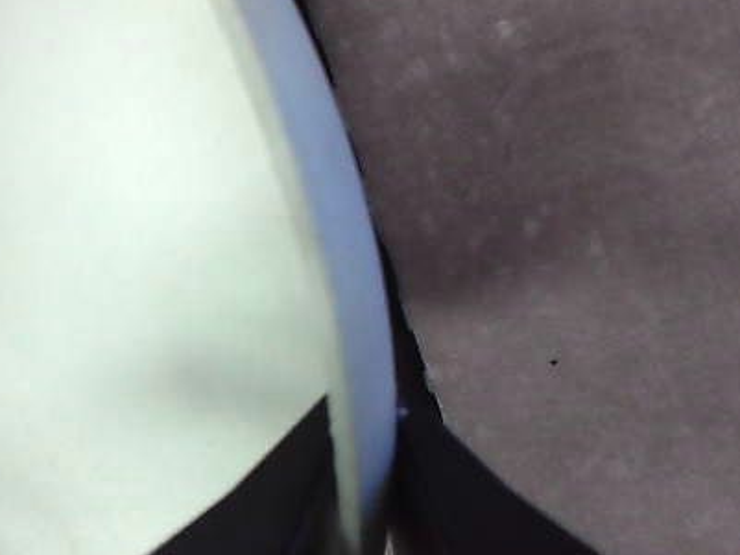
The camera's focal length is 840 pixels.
> Find the distance between pixel [454, 249] and the camera.
0.42m
> Give me the range from the camera to pixel [113, 456].
0.21m
> Tell me the distance from the viewpoint to pixel [237, 371].
0.17m
> Guess how far pixel [711, 526] is from the lens.
0.36m
> Camera distance of pixel [43, 478]?
0.22m
> Which is at less depth: pixel [248, 419] or pixel [382, 506]?
pixel [382, 506]
